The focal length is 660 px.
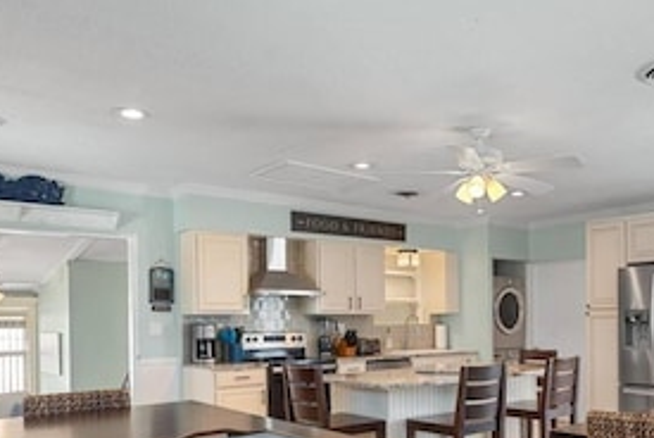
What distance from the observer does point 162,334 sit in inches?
222

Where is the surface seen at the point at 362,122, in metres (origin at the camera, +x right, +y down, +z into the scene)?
(0.22, -0.51, 3.82)

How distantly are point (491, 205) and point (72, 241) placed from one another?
450 centimetres

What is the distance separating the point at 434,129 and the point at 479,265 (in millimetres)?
3531

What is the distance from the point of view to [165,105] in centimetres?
368

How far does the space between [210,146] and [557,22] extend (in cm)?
250

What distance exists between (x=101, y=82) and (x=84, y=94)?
0.22 metres

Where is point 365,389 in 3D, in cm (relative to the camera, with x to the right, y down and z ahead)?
(23, 102, 379)

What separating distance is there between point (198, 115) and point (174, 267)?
224 cm

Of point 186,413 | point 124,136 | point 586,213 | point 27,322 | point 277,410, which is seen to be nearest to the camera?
point 186,413

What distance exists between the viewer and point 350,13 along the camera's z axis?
8.45ft

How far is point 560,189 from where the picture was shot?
18.1 feet

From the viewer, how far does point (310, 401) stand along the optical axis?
3585mm

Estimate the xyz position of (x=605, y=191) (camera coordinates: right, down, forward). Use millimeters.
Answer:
(2429, -221, 5579)

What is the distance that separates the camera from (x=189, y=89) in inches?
135

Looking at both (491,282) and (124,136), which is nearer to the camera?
(124,136)

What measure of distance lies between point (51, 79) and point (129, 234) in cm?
246

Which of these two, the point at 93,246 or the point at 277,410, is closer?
the point at 277,410

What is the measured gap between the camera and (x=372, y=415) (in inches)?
149

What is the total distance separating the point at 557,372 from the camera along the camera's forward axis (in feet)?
13.1

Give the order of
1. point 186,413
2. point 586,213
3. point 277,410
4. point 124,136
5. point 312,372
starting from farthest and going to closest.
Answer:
point 586,213
point 277,410
point 124,136
point 312,372
point 186,413

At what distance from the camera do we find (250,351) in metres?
6.19

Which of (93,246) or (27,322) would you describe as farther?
(27,322)
